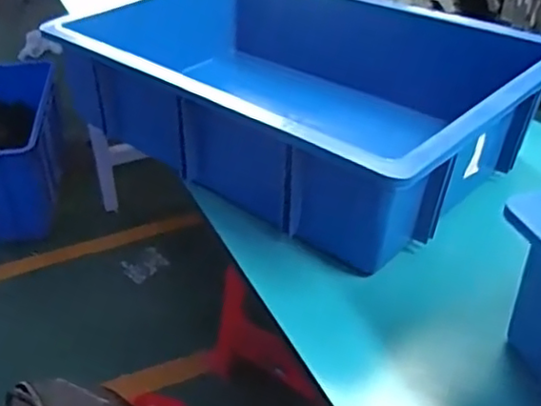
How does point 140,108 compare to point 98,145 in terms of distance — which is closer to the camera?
point 140,108

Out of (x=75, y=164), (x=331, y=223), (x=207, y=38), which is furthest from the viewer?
(x=75, y=164)

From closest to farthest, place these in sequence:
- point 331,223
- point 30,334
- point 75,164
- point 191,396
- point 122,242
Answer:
point 331,223, point 191,396, point 30,334, point 122,242, point 75,164

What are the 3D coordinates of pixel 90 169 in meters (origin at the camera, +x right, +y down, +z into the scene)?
(-0.624, -0.118, 2.075)

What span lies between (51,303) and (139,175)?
1.571 ft

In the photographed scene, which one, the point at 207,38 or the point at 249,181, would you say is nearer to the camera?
the point at 249,181

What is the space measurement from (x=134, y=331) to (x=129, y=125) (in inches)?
39.72

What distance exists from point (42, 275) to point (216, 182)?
1.18 m

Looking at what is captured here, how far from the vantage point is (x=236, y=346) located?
1294 mm

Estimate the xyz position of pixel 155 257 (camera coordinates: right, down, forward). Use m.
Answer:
(-0.313, 0.149, 1.631)

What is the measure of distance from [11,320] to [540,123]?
4.202 feet

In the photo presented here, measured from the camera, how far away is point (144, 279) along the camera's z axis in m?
1.60

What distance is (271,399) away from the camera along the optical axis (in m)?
1.19

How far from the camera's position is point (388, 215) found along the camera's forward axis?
1.569 feet

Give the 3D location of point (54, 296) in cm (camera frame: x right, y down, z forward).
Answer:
(-57.5, 24.9, 156.6)

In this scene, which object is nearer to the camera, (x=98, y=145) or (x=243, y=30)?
(x=243, y=30)

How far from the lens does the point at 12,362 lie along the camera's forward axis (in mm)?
1443

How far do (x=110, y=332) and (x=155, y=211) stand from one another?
0.44m

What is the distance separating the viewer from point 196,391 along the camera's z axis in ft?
4.13

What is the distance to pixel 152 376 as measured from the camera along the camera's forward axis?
1229 millimetres

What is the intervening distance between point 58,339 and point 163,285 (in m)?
0.30

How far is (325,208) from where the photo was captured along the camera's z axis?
0.52 m

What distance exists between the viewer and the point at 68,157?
6.522 feet
